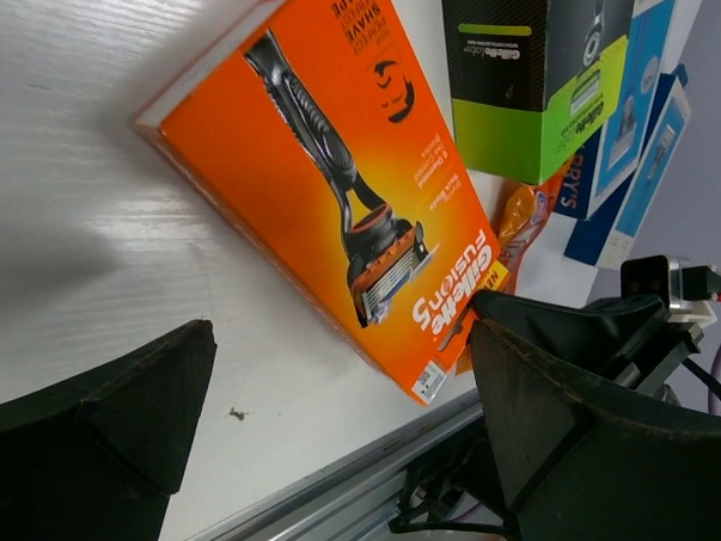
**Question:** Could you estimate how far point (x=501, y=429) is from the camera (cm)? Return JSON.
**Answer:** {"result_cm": 11.9}

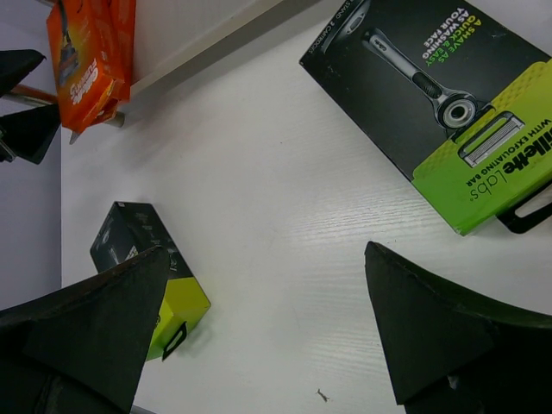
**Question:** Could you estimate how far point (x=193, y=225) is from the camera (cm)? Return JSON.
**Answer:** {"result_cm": 42.5}

